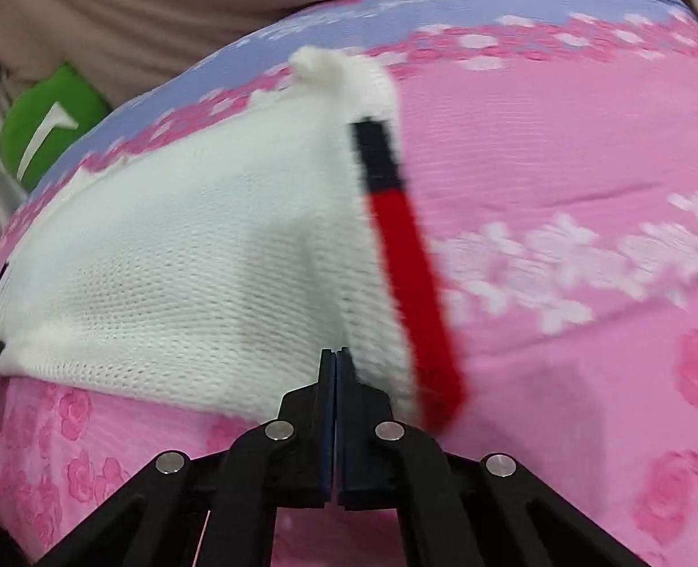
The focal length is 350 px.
[request] Guess how far the surface at column 415, row 110 is from the lens.
(1) 1451 mm
(2) 425 mm
(3) 786 mm
(4) 230 mm
[reply] 4
[request] Guess how far the surface at column 513, row 45 is from the lens.
(1) 519 mm
(2) 367 mm
(3) 183 mm
(4) 259 mm
[reply] 4
[request] Guess how far the surface at column 257, row 38 is from the lens.
(1) 1507 mm
(2) 783 mm
(3) 407 mm
(4) 2901 mm
[reply] 3
[request] Guess how far the surface at column 575, row 107 is from the lens.
(1) 112 mm
(2) 188 mm
(3) 317 mm
[reply] 2
[request] Guess how far the surface at column 258, row 71 is from the lens.
(1) 1325 mm
(2) 699 mm
(3) 368 mm
[reply] 3
[request] Guess how far the surface at column 545, row 191 is from the lens.
(1) 301 mm
(2) 158 mm
(3) 83 mm
[reply] 2
